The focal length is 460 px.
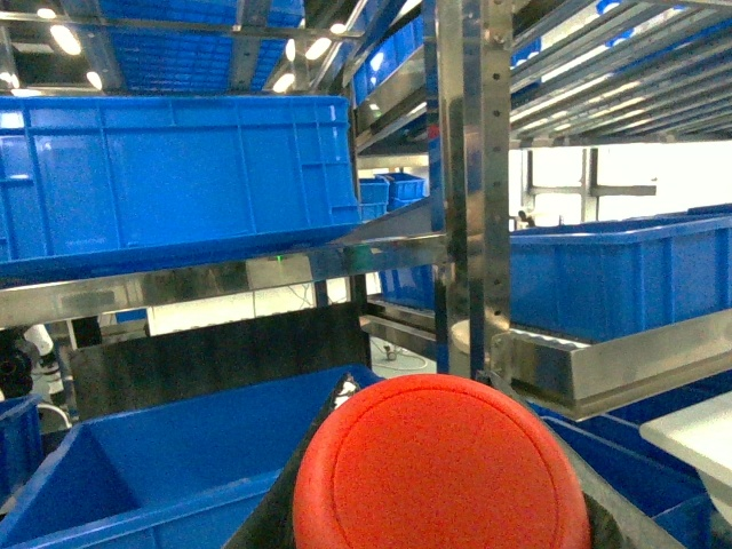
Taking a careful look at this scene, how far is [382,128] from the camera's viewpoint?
106.8 cm

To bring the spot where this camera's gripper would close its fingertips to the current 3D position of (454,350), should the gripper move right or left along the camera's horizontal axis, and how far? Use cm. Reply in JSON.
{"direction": "right", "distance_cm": 10.5}

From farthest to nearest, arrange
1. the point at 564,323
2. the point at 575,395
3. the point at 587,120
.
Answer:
the point at 587,120 > the point at 564,323 > the point at 575,395

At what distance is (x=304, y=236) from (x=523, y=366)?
0.389 metres

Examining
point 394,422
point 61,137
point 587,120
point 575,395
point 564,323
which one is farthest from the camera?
point 587,120

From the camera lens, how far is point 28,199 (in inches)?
16.85

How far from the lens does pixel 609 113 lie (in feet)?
4.496

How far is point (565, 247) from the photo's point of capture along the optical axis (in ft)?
2.418

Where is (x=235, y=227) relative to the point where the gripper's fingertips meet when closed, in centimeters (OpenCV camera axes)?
(-16.1, -8.3, 40.2)

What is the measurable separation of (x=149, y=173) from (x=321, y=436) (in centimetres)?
47.7

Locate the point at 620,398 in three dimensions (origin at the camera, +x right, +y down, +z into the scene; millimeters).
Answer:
(342, 164, 647)

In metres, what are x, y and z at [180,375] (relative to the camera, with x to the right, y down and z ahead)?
(-0.318, 0.152, 0.750)

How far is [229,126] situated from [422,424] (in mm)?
500

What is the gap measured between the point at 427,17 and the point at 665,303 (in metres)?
0.522

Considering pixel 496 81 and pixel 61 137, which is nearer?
pixel 61 137

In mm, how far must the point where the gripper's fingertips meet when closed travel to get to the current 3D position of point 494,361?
639

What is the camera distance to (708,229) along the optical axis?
2.284ft

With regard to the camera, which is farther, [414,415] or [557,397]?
[557,397]

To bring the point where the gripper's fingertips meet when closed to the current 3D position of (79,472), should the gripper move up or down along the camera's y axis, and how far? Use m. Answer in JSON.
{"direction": "down", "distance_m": 0.243}

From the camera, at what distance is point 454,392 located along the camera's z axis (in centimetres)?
6.7

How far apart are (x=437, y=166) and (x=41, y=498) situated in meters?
0.614

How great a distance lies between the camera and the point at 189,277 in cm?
47.2

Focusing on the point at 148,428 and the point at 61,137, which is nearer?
the point at 61,137

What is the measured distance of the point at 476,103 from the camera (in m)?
0.637

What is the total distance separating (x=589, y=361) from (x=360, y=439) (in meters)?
0.624

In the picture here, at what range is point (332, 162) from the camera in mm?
548

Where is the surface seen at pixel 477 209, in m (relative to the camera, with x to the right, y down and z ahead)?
(0.144, -0.104, 0.663)
